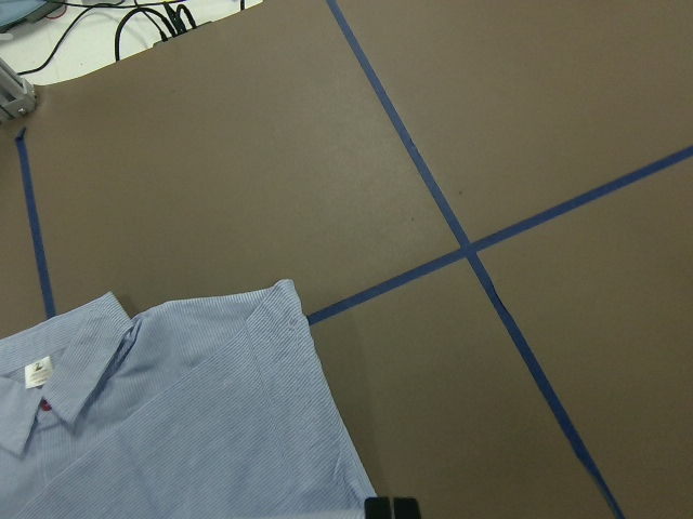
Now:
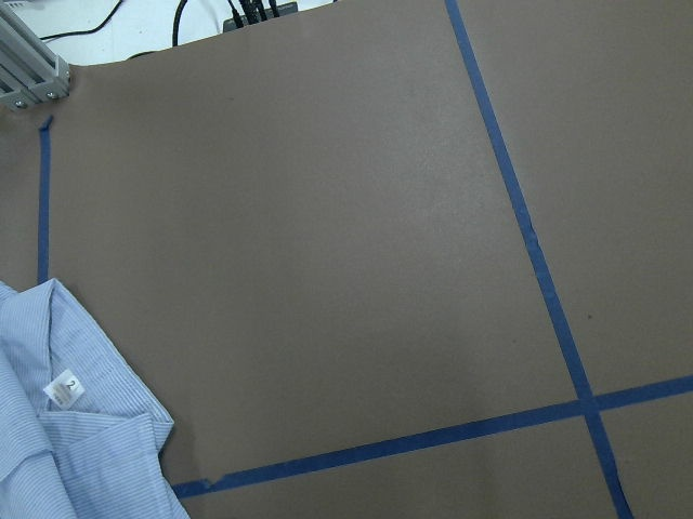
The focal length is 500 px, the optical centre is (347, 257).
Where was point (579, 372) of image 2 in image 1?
[459, 229]
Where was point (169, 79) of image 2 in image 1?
[119, 85]
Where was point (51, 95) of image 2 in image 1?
[22, 111]
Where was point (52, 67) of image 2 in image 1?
[21, 86]
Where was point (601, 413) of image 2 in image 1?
[477, 253]
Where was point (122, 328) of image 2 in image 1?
[114, 271]
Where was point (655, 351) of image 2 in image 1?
[507, 206]
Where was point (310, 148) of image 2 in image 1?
[240, 116]
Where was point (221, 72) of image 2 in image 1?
[160, 74]
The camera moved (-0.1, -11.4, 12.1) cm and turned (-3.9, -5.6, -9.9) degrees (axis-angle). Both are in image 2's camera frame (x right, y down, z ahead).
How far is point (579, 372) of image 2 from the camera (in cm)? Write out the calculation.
In image 1: (459, 229)
Lens distortion: small
With the camera's turn undone = (459, 229) rotated by (3.9, 5.6, 9.9) degrees = (518, 218)
Shift in y = 218 - 372 = -154 px
Pixels from centre = 218 - 257 = -39 px
Depth = (focal length * move down - pixels from centre * move ahead) / shift = (500 * (-11.4) - (-39) * 12.1) / (-154) = (-5700 - (-471.9)) / (-154) = -5228.1 / (-154) = 33.9 cm
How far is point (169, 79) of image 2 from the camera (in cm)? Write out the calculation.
In image 1: (119, 85)
Lens distortion: small
With the camera's turn undone = (119, 85) rotated by (3.9, 5.6, 9.9) degrees = (205, 20)
Shift in y = 20 - 79 = -59 px
Pixels from centre = 20 - 257 = -237 px
Depth = (focal length * move down - pixels from centre * move ahead) / shift = (500 * (-11.4) - (-237) * 12.1) / (-59) = (-5700 - (-2867.7)) / (-59) = -2832.3 / (-59) = 48.0 cm
